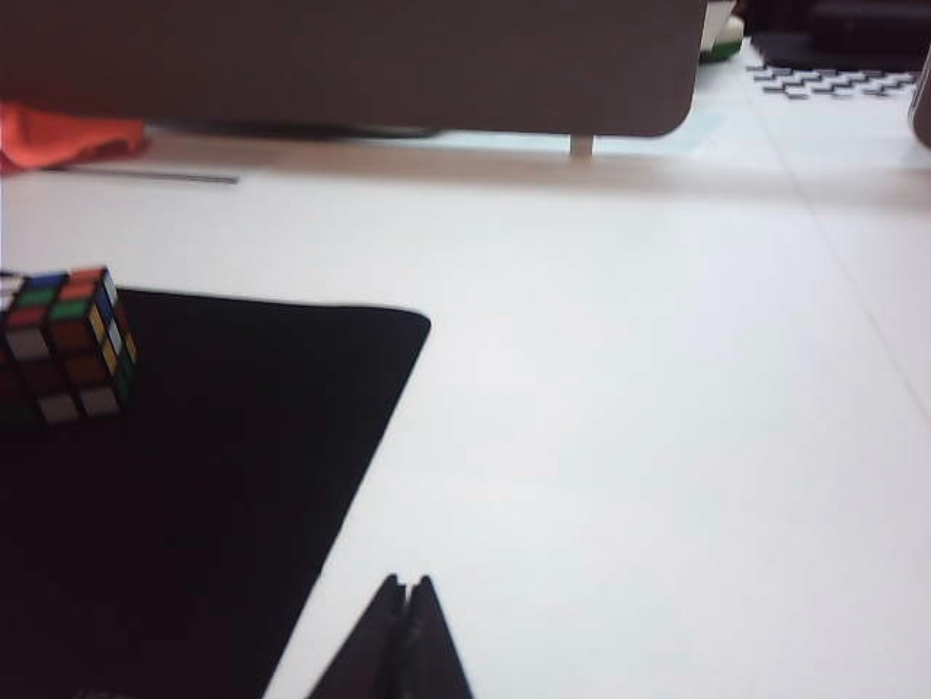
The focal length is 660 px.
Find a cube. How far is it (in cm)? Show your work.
Pixel: (69, 357)
Edges: (68, 273), (68, 421)
Apparent span = 421 - 273 = 148 px
True span: about 7.7 cm
Depth = focal length * true span / apparent span = 660 * 7.7 / 148 = 34.3 cm
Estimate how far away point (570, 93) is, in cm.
64.9
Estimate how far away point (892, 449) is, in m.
0.318
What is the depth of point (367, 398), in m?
0.352
